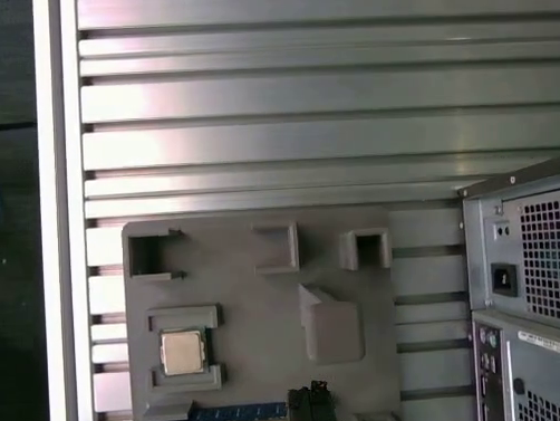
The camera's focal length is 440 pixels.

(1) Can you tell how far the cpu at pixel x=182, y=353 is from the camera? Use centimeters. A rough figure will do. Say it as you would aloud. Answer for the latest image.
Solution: thirty-four centimetres
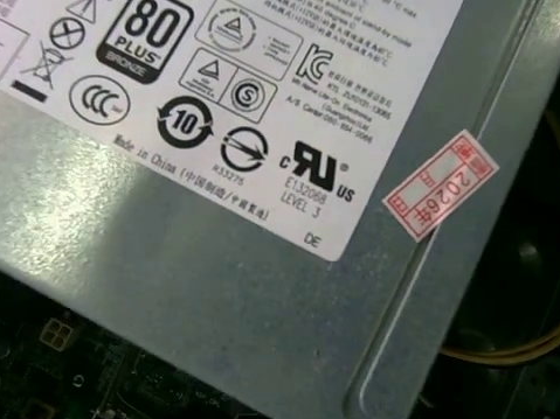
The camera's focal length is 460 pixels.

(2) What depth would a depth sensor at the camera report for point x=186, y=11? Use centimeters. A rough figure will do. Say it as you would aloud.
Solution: six centimetres
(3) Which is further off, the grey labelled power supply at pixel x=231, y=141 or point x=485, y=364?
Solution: point x=485, y=364
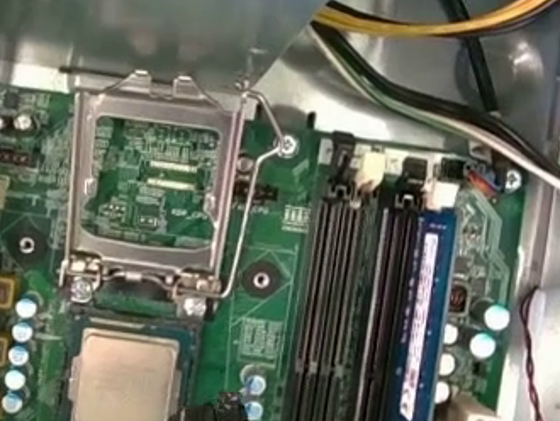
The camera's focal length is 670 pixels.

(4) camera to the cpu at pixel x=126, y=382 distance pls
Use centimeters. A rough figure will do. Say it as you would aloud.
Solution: twenty-one centimetres
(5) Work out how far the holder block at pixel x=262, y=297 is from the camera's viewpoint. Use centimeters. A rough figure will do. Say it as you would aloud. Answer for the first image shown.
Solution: thirty-six centimetres
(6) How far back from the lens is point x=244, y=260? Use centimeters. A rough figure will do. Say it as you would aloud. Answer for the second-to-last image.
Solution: six centimetres
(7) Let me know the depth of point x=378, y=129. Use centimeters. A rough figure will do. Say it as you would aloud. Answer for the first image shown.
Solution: thirty-eight centimetres
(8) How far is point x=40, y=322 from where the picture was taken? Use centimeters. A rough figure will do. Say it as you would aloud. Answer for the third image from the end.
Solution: one hundred eighteen centimetres
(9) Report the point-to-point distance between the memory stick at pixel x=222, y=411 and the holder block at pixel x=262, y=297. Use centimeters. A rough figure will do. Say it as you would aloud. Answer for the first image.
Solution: ten centimetres
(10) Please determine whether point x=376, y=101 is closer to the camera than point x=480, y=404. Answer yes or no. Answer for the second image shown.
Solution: yes
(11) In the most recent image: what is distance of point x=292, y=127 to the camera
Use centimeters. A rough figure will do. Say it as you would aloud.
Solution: twenty-two centimetres
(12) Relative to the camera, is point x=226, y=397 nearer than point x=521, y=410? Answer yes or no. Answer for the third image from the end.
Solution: no
